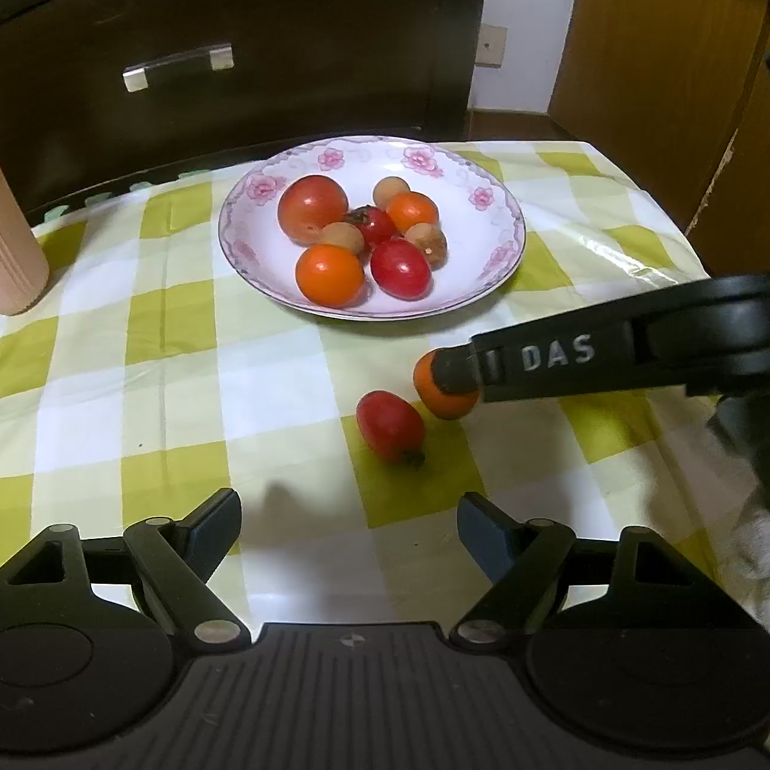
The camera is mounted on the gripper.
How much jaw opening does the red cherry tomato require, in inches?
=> 1.2
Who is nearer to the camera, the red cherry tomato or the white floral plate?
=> red cherry tomato
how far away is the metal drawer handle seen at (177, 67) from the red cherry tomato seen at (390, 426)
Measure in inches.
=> 12.9
